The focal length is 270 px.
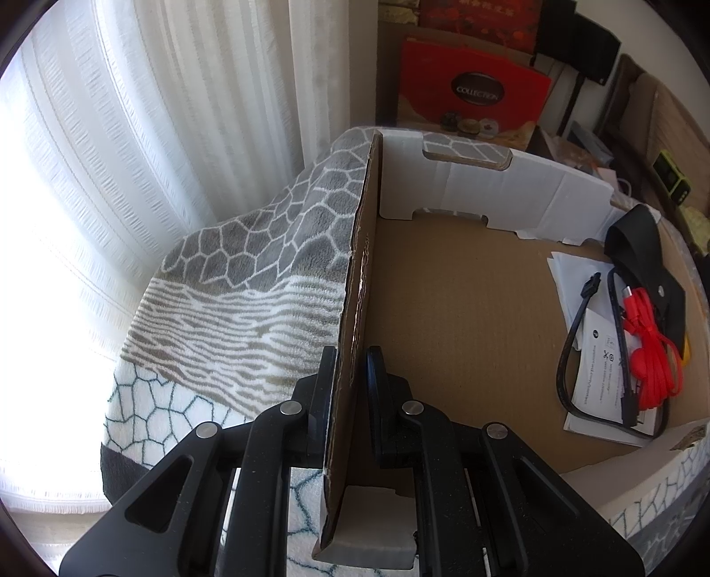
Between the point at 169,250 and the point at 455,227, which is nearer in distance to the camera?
the point at 455,227

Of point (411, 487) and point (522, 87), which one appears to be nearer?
point (411, 487)

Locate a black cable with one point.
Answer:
(561, 370)

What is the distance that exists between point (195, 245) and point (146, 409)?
0.17 meters

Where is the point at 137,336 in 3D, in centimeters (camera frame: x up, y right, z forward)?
(-4.7, -20.3, 19.6)

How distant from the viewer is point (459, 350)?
13.1 centimetres

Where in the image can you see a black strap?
(639,249)

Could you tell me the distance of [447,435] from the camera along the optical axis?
65 mm

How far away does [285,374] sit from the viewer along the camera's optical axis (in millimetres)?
132

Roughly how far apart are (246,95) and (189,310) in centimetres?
21.0

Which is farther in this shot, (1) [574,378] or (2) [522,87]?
(2) [522,87]

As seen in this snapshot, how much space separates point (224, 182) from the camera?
28.1cm

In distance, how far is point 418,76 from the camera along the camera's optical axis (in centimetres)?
40.7

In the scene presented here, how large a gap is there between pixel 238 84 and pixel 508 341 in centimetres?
29.7

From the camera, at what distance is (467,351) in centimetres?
13.0

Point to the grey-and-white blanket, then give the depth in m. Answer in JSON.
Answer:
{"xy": [266, 249], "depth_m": 0.232}

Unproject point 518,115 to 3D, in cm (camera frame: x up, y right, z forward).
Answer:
(37.6, 36.2, 43.4)

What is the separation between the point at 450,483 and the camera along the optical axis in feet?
0.16

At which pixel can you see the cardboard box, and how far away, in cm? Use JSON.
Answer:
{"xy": [465, 302], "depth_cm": 14.5}

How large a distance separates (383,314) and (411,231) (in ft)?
0.20

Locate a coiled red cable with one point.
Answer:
(652,350)

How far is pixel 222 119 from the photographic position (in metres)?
0.21
